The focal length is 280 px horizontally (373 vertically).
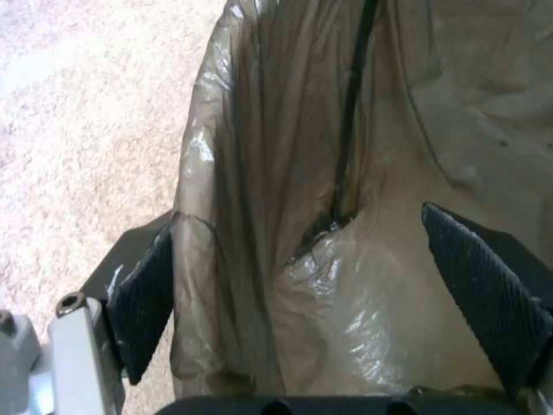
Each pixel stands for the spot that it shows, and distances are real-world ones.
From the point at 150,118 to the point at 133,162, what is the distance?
0.057m

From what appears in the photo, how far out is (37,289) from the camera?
318 mm

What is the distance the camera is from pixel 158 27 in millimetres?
459

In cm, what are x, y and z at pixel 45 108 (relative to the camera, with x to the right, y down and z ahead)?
(-33.0, -11.0, 39.7)

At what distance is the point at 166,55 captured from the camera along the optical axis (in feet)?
1.447

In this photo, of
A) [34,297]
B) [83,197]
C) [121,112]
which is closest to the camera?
[34,297]

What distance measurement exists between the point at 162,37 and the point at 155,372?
380mm

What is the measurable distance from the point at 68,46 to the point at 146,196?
0.822 feet

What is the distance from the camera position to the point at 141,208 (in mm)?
358

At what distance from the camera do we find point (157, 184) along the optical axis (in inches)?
14.55

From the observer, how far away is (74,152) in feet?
1.237

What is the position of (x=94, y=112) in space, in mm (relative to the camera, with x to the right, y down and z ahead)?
(-260, -106, 400)

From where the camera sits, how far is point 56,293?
0.318 m

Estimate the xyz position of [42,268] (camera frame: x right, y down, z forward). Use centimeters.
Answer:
(-27.4, 5.1, 32.6)

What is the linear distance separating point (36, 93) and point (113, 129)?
5.10 inches

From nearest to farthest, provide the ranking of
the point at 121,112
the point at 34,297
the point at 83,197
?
the point at 34,297, the point at 83,197, the point at 121,112

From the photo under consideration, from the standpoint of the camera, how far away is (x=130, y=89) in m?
0.416

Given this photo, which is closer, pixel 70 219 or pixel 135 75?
pixel 70 219

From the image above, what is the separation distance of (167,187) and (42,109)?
21.0cm

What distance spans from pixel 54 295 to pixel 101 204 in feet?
0.303

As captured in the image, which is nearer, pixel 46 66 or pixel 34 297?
pixel 34 297

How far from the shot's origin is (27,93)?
40.4 centimetres

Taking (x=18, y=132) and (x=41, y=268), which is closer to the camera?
(x=41, y=268)
